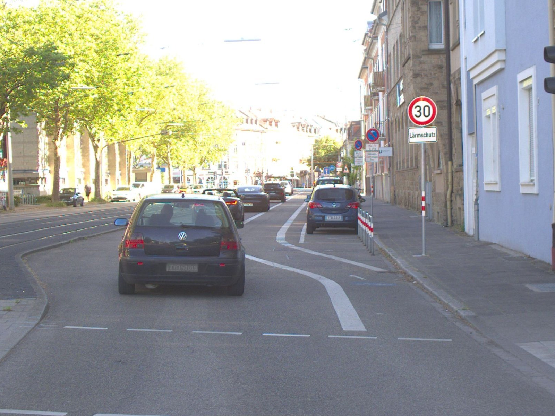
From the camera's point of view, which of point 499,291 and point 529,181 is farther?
point 529,181

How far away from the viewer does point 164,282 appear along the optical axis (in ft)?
49.5

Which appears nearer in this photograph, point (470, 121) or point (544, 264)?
point (544, 264)

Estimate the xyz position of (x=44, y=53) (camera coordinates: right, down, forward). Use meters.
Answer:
(-12.79, -8.42, 65.13)

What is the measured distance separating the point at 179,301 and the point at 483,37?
1457 cm

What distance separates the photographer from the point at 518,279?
18.5 metres

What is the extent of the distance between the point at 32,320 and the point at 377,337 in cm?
377

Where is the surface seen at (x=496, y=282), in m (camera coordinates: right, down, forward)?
(3.33, 1.13, 18.16)

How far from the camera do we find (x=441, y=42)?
1442 inches

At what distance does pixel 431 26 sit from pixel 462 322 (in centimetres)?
2368

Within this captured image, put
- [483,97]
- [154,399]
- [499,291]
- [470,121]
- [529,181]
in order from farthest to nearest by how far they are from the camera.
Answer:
[470,121] > [483,97] > [529,181] > [499,291] > [154,399]

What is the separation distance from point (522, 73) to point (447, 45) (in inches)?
519

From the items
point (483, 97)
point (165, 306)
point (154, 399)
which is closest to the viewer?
point (154, 399)

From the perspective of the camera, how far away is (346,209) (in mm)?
35565

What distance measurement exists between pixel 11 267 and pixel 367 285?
246 inches

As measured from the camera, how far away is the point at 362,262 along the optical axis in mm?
23769

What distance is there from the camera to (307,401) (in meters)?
8.68

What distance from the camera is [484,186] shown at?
31175 mm

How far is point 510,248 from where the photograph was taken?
25191 mm

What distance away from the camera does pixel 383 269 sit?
22.1m

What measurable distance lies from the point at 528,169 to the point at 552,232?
9.03 ft

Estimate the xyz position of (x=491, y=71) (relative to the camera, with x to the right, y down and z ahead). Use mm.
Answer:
(4837, -3059, 26940)

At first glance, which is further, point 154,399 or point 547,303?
point 547,303
